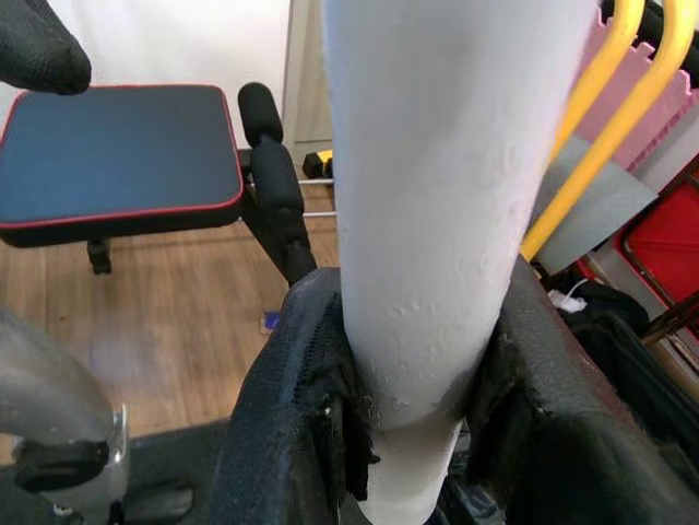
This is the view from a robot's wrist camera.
Could you check which is nearer to the camera, the spot at (123, 257) or the broom near (422, 219)? Answer in JSON.
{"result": "broom near (422, 219)"}

From the viewpoint of this shot, is the spot at (22, 436) under 700 millimeters away? Answer in JSON.
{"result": true}

Checking: how far is the spot at (61, 356) from my camera right now in mm? Answer in JSON.
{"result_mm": 418}

Using depth, how far is the spot at (61, 356) from the spot at (123, 257) in mm? Answer in JSON.
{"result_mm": 695}

How far is the spot at (177, 205) from me, looking through this camera in mm? Answer in JSON.
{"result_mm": 551}

Camera-to-spot at (40, 189) range in mm? Answer in JSON.
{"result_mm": 529}

Tell which is farther away: the spot at (92, 275) or the spot at (401, 321). Answer in JSON.
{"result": "spot at (92, 275)"}

If you measured straight from the spot at (40, 189) to the broom near (422, 219) with a ruler, what would you get in mm? Answer in JSON.
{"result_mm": 613}

